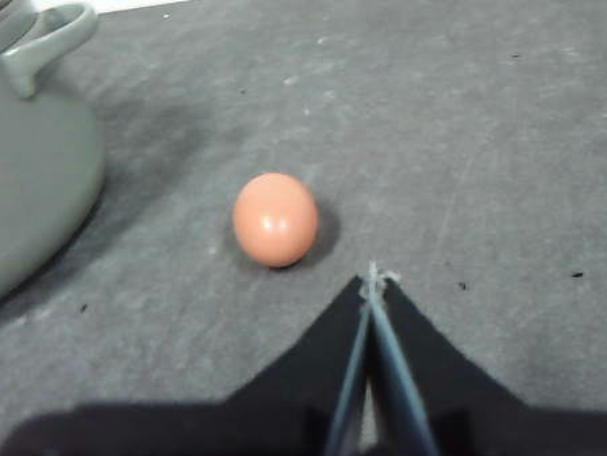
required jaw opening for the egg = 1.7 inches
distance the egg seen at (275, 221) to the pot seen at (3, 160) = 5.3 inches
